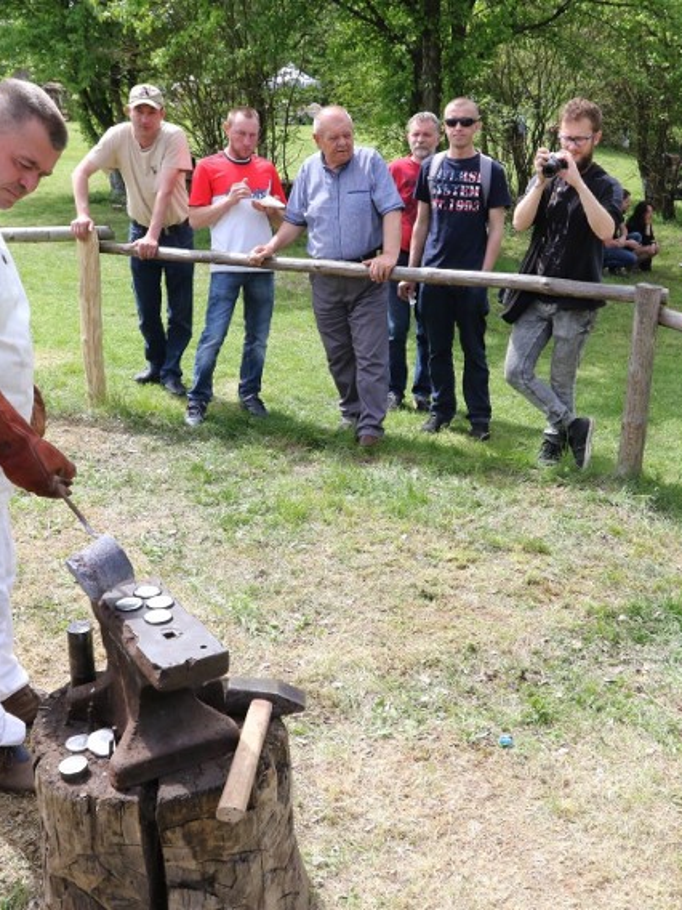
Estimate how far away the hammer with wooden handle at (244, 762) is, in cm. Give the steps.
Opposite edges: (243, 676), (235, 823)
True span ≈ 33.0 cm
Span in the image = √((243 - 235)² + (823 - 676)²) = 147 px
Focal length ≈ 1000 px
Depth = focal length · true span / span in the image = 1000 · 33.0 / 147 = 224.5 cm
